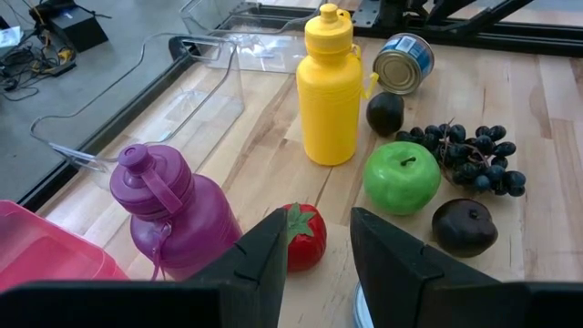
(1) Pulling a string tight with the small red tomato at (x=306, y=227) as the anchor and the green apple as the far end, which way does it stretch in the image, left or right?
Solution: Right
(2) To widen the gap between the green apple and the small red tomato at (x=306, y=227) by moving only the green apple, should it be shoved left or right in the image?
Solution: Right
